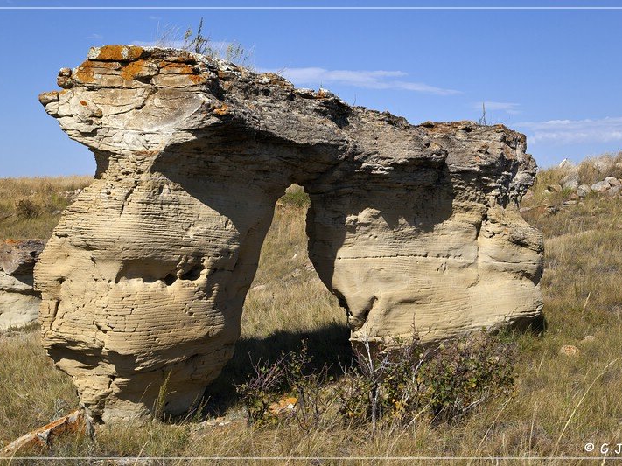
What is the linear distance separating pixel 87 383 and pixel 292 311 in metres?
5.15

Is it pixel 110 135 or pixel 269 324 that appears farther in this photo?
pixel 269 324

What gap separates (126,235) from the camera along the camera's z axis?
5.33 meters

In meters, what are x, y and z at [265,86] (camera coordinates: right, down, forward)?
(-0.42, -1.36, 5.92)

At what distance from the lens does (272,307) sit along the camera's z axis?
11.5 m

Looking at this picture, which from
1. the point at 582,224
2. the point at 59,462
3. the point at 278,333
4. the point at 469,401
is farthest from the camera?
the point at 582,224

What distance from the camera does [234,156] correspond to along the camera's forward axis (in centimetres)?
579

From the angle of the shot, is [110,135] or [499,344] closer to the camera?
[110,135]

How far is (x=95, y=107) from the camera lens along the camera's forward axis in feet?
17.6

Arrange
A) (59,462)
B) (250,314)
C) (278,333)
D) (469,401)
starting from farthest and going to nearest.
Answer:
(250,314)
(278,333)
(469,401)
(59,462)

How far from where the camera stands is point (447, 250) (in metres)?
7.26

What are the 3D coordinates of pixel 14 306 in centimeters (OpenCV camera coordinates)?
(-595, 147, 1274)

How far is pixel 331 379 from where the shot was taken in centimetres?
736

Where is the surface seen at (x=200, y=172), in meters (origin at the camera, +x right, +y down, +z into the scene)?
(-0.99, -0.54, 5.72)

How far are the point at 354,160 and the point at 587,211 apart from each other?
1206 cm

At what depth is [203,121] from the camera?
5188 millimetres

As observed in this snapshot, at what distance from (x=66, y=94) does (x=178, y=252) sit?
1643 millimetres

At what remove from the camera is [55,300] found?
5.82m

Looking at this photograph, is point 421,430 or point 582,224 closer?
point 421,430

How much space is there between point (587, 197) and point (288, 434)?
1525 cm

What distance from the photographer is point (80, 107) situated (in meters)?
5.36

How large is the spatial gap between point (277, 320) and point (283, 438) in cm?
497

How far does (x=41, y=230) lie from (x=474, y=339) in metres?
17.2
